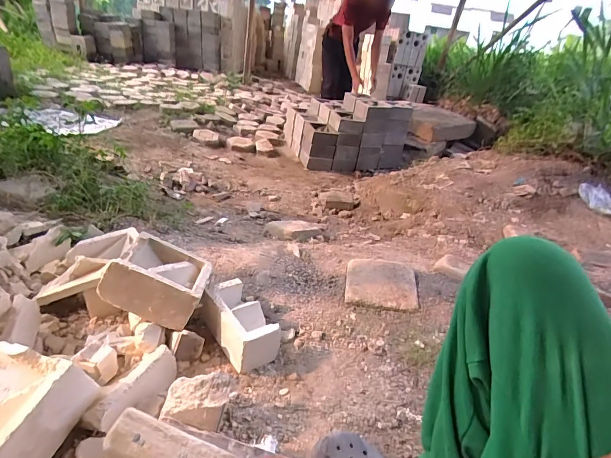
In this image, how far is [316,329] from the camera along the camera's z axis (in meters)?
0.918

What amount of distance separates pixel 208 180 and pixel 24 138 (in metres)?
0.902

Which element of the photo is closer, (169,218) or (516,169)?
(169,218)

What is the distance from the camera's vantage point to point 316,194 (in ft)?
7.386

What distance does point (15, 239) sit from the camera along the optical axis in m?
1.041

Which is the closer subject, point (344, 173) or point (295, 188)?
point (295, 188)

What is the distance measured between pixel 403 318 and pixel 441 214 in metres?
0.816

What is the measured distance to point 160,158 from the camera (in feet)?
7.309

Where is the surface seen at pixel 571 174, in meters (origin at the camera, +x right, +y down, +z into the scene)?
(1.422, -0.292, 1.939)

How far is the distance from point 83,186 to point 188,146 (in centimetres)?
124.6

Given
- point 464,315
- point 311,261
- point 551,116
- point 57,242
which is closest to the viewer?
point 464,315

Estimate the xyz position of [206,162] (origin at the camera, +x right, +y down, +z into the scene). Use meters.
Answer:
(-0.661, -0.449, 2.412)

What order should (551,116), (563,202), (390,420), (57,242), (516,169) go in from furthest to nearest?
(551,116) → (516,169) → (563,202) → (57,242) → (390,420)

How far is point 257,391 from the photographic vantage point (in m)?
0.763

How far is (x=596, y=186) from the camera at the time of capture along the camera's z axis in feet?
6.099

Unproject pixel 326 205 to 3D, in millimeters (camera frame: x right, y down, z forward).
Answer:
(118, -133, 2074)

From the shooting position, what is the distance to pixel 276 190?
226.1 centimetres

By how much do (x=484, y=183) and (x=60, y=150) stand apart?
1.989 metres

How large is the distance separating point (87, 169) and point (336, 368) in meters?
1.177

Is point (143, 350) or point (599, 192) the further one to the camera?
point (599, 192)

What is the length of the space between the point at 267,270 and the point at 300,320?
223 mm

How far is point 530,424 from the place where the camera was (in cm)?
36.3

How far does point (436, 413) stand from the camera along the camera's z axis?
47.8 centimetres
